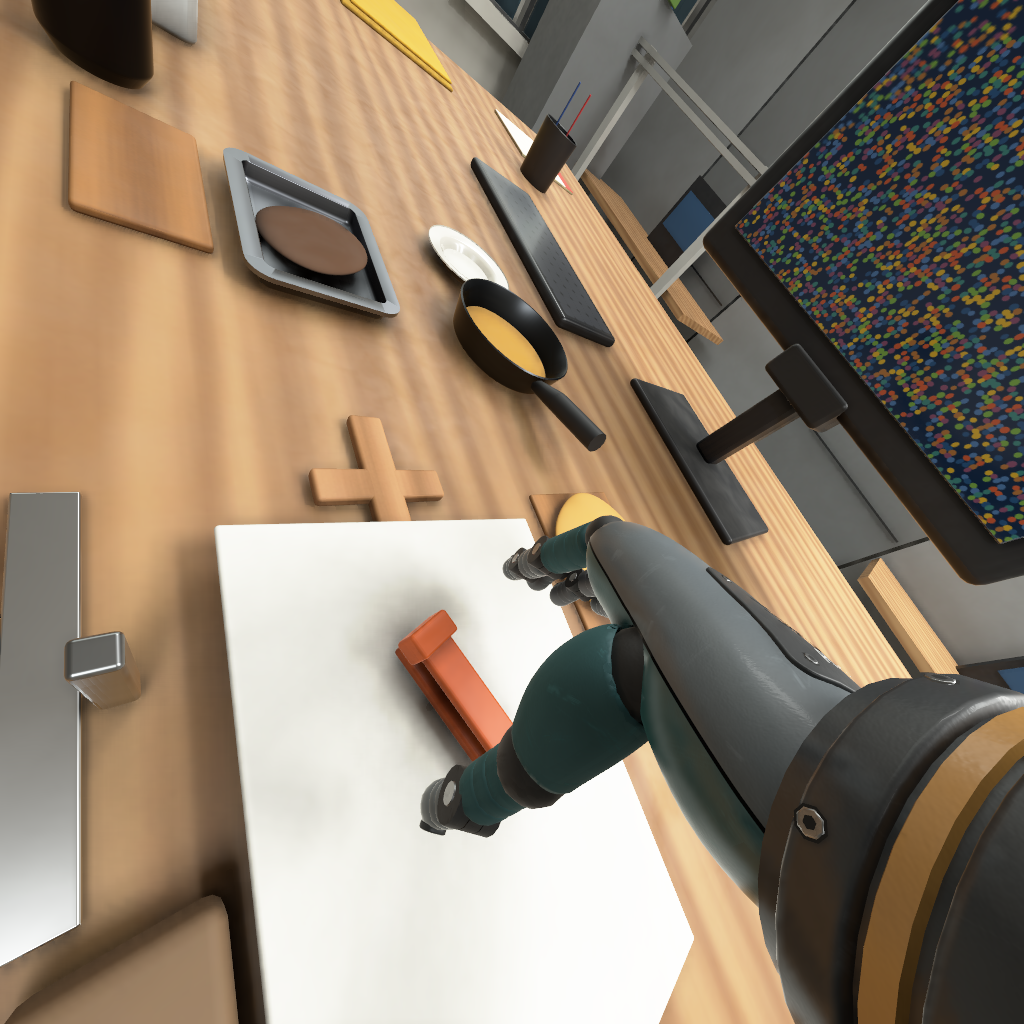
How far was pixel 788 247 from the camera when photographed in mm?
540

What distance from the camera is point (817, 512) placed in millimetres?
2246

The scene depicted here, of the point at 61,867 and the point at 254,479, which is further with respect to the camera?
the point at 254,479

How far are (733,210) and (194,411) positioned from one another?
76.3cm

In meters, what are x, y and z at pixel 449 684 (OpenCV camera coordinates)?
(-0.031, 0.086, 0.191)

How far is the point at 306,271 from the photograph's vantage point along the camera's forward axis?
1.072 ft

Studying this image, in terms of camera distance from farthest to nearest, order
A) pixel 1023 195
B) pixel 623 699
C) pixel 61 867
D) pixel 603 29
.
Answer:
pixel 603 29, pixel 1023 195, pixel 61 867, pixel 623 699

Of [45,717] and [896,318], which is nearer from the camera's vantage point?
[45,717]

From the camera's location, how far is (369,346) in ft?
1.090

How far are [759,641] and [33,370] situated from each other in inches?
12.49

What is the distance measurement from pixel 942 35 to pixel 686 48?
2847mm

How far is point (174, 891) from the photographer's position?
0.137 meters

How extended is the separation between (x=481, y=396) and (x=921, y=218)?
559 millimetres

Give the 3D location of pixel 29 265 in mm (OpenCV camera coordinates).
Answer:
(-261, -133, 207)

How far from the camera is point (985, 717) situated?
50 millimetres

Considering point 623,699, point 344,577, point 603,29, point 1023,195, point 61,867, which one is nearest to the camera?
point 623,699

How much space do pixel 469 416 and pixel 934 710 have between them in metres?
0.351

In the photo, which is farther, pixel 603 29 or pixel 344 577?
pixel 603 29

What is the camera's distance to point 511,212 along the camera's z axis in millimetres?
683

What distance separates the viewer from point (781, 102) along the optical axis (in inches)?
89.04

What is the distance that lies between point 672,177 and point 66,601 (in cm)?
379.8

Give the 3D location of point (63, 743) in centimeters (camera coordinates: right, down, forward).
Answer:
(-16.0, 8.2, 13.6)

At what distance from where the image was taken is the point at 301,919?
5.37 inches
